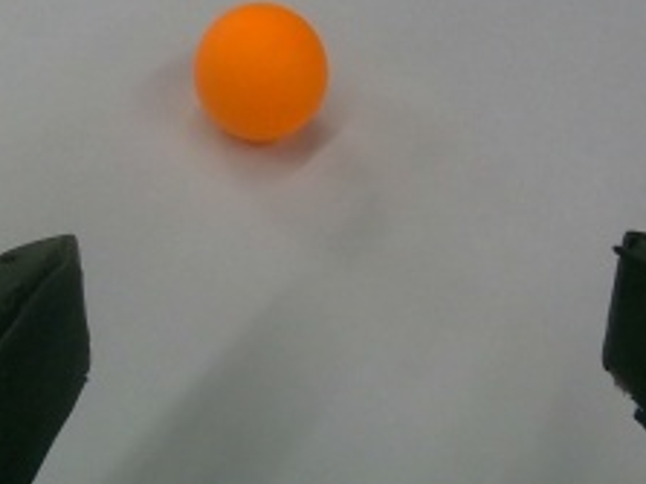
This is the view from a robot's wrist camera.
**Question:** Let me check the distance from the surface at [296, 421] to the orange ball at [259, 71].
1: 9.2 cm 2: 31.4 cm 3: 58.1 cm 4: 17.0 cm
**Answer:** 1

**Question:** Would the surface at [296, 421] be farther from the viewpoint than the surface at [279, 244]?
1: No 2: Yes
**Answer:** 1

**Question:** What's the depth to the orange ball at [259, 71]?
1: 17.0 cm 2: 11.1 cm 3: 7.3 cm
**Answer:** 1

**Question:** Report the depth value at the surface at [160, 317].
1: 15.7 cm 2: 7.8 cm 3: 11.1 cm 4: 22.3 cm
**Answer:** 1

**Question:** depth of the surface at [247, 71]
1: 30.1 cm 2: 17.0 cm
**Answer:** 2

